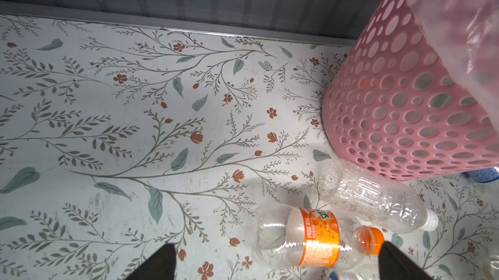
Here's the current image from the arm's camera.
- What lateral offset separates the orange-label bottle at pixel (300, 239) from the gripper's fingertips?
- right: 26 mm
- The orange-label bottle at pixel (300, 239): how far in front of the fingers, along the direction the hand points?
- approx. 82 mm
